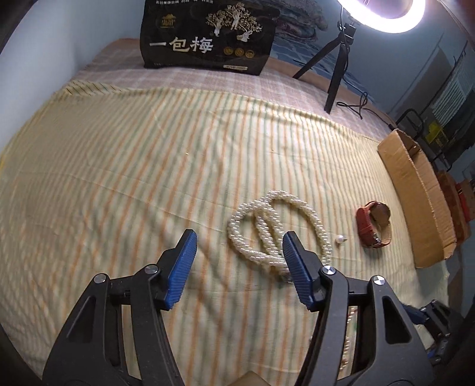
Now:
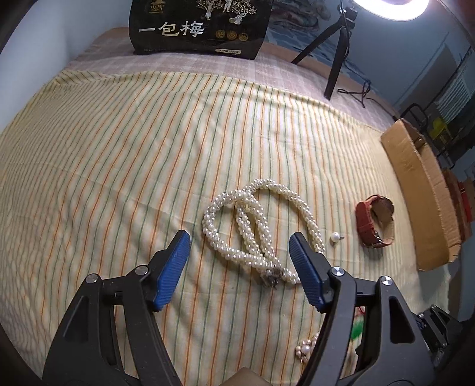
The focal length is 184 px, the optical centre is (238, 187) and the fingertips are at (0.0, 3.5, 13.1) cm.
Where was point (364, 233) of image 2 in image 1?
[364, 235]
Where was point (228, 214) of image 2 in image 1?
[249, 222]
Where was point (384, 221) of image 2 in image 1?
[382, 224]
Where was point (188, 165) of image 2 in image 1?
[211, 179]
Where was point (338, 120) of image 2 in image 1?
[338, 133]
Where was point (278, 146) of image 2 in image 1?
[287, 160]
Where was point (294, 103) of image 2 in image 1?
[298, 119]
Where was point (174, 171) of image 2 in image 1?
[198, 184]
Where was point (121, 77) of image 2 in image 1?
[137, 91]
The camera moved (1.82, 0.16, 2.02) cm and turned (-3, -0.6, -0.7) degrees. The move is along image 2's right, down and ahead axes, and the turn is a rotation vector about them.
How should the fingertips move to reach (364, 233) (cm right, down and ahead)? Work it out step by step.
Match in image 1: (364, 235)
Lens distortion: too large to triangulate
Estimated depth: about 14.7 cm
Right of the camera: about 12.7 cm
Down from the camera: about 4.6 cm
From the fingertips = (right, down, depth) - fingertips = (12.7, 4.6, 14.7) - (0.0, 3.5, 13.1) = (12.7, 1.1, 1.6) cm
Between the fingers? no
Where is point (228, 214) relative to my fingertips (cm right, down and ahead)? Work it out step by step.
Match in image 1: (249, 222)
Lens distortion: small
Corrected for the turn = (249, 222) rotated by (3, 0.6, 0.7) degrees = (250, 212)
Disparity in x = 250 - 228 = 22 px
Pixels from centre = 250 - 238 = 12 px
Depth = (focal length * move right - pixels from centre * move ahead) / disparity = (184 * 1.82 - 12 * 2.02) / 22 = (334.88 - 24.24) / 22 = 310.64 / 22 = 14.1 cm
Right of the camera = (x - centre x) * depth / focal length = (228 - 238) * 14.1 / 184 = -0.8 cm
Down from the camera = (y - centre y) * depth / focal length = (214 - 187) * 14.1 / 184 = 2.1 cm
From the fingertips = (right, down, depth) - fingertips = (-0.8, 2.1, 14.1) - (0.0, 3.5, 13.1) = (-0.8, -1.4, 1.0) cm
Between the fingers? maybe
